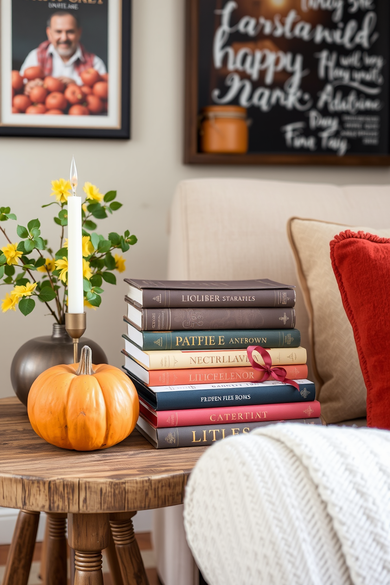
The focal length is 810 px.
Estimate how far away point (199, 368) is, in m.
1.107
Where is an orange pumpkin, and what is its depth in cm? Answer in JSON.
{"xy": [83, 405], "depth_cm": 100.4}
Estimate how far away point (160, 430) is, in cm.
105.9
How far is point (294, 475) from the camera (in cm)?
75.5
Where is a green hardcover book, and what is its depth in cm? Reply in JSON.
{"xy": [212, 338], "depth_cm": 111.8}
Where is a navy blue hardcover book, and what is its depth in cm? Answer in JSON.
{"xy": [223, 394], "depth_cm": 108.5}
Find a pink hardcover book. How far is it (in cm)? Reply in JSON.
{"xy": [227, 413], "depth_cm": 108.0}
